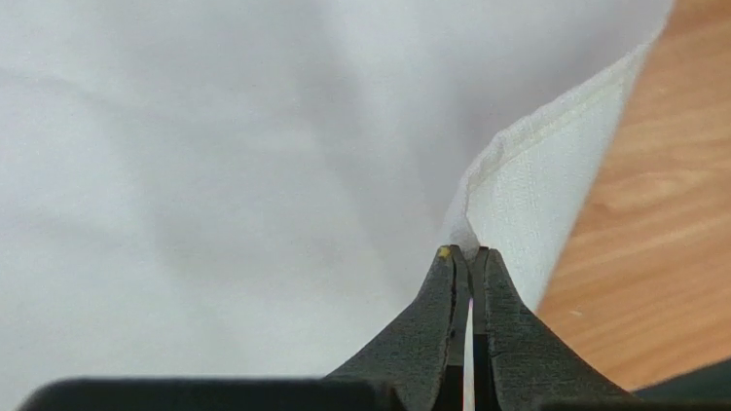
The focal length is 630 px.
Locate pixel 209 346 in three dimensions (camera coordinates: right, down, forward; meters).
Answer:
(-0.057, 0.053, 0.253)

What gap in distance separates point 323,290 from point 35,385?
0.118 meters

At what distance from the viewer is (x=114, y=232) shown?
0.812 feet

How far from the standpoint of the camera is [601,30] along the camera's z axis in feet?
0.676

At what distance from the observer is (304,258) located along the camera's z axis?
239 mm

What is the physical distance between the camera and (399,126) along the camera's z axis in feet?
0.730

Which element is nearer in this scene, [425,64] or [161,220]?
[425,64]

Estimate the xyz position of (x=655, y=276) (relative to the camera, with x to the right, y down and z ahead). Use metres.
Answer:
(0.108, 0.027, 0.222)

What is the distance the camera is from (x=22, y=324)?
0.262 meters

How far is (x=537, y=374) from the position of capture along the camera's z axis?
7.6 cm

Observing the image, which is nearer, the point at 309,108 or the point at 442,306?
the point at 442,306

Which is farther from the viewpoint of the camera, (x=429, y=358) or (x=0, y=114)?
(x=0, y=114)

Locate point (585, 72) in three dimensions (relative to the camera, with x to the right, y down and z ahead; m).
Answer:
(0.077, -0.046, 0.210)

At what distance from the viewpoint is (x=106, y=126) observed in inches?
9.36

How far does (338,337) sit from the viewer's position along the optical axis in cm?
24.5

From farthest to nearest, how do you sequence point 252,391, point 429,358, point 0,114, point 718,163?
1. point 0,114
2. point 718,163
3. point 429,358
4. point 252,391

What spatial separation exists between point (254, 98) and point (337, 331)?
90 mm

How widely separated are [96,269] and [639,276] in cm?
20.1

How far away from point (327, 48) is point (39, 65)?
9.9 cm

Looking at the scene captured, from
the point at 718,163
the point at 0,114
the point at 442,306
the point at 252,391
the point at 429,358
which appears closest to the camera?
the point at 252,391

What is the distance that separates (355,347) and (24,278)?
12.4cm

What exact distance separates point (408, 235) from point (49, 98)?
13.3 centimetres

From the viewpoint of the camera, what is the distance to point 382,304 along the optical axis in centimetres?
23.9
